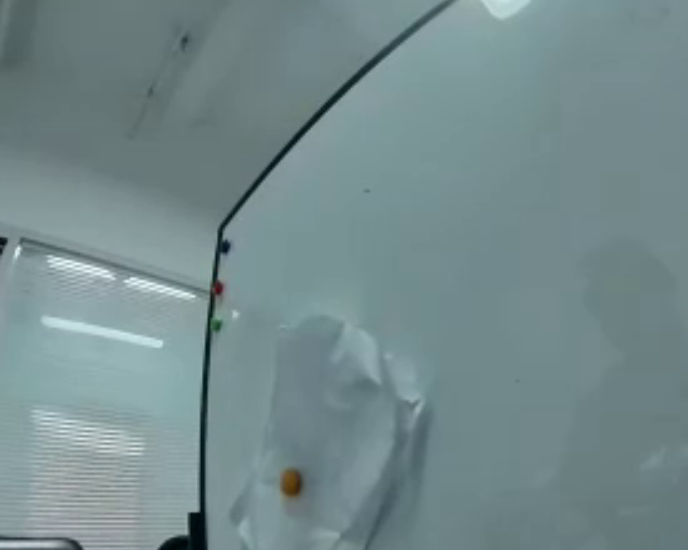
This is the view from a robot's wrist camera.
**Question:** I want to know how far the paper near (328, 446) is from the camera. Measure in millimetres. Answer in JSON.
**Answer:** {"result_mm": 324}

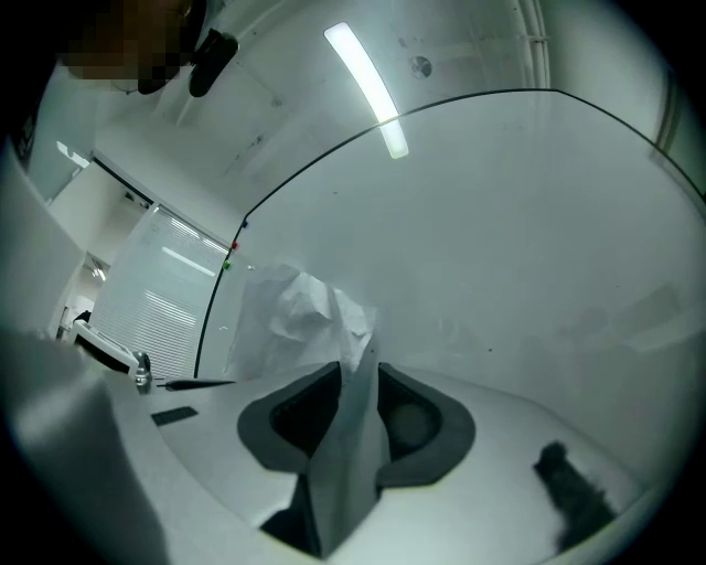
**Question:** I want to know how far the spot at (503, 276) is from the camera. Measure in millimetres. Answer in JSON.
**Answer:** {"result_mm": 95}

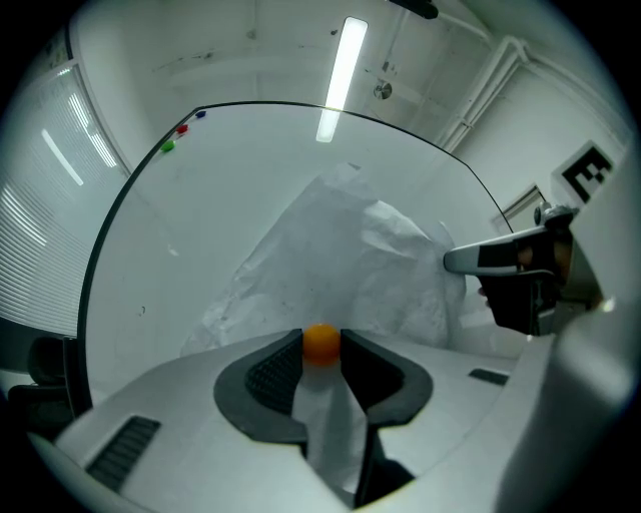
**Question:** I want to know how far the orange magnet near (323, 343) is from the camera. Measure in millimetres. Answer in JSON.
**Answer:** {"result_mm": 104}

